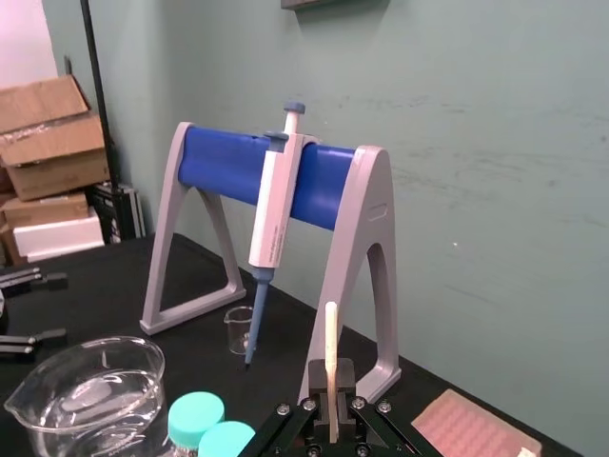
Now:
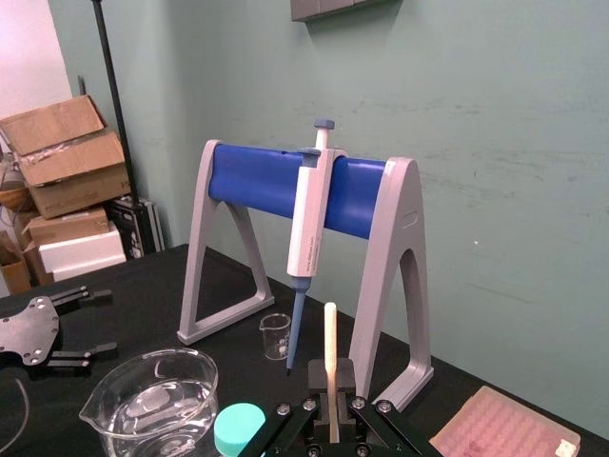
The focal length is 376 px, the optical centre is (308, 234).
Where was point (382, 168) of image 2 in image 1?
[351, 156]
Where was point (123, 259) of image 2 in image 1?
[99, 246]
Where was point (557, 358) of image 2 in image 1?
[529, 364]
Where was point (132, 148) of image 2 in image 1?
[115, 133]
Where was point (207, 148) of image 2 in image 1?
[179, 130]
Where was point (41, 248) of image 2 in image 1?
[15, 230]
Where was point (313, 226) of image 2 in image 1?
[278, 214]
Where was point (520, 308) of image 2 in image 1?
[496, 313]
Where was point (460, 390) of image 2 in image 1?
[425, 392]
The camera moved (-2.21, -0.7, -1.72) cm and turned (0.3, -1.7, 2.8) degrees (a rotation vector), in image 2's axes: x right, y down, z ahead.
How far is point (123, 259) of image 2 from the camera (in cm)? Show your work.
Same point in image 1: (99, 246)
Lens distortion: small
Without the rotation = (99, 246) rotated by (-0.3, 1.7, -2.8) degrees = (114, 258)
Parallax in x = 114 − 123 = -9 px, too small to triangulate
Depth by eye ≈ 170.5 cm
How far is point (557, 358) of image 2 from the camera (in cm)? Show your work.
Same point in image 1: (529, 364)
Lens distortion: small
Without the rotation = (529, 364) rotated by (-0.3, 1.7, -2.8) degrees = (551, 357)
Parallax in x = 551 − 557 = -6 px, too small to triangulate
Depth by eye ≈ 64.5 cm
